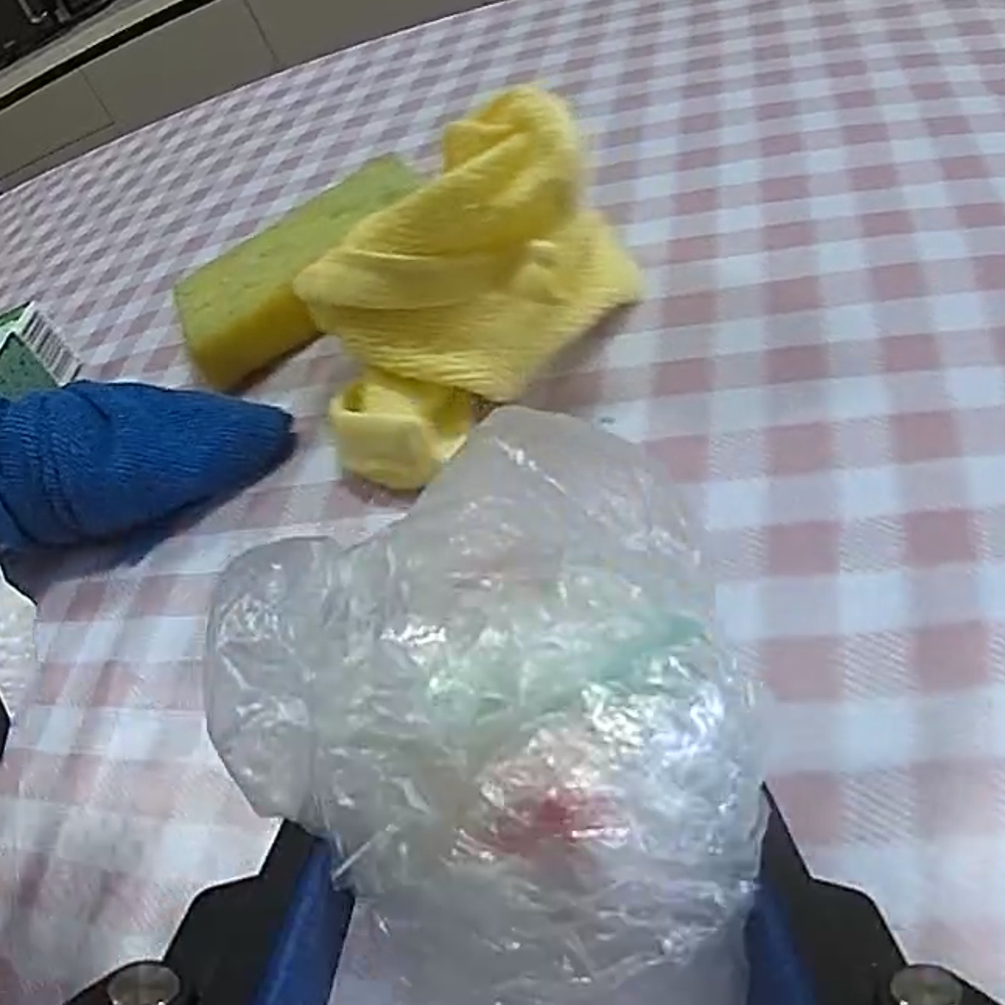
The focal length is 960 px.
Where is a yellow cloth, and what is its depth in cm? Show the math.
Location: (469, 283)
Endpoints: (387, 207), (534, 374)
Span in the image = √((534 − 387)² + (374 − 207)²) = 222 px
Real span ≈ 5.7 cm
Distance from the camera = focal length × real span / span in the image = 960 × 5.7 / 222 = 24.6 cm
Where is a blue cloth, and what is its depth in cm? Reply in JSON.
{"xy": [89, 459], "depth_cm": 25.3}
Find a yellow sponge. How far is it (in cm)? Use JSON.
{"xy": [245, 318], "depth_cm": 29.4}
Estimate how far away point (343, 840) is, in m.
0.094
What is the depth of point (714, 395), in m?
0.228
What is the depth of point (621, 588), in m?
0.101
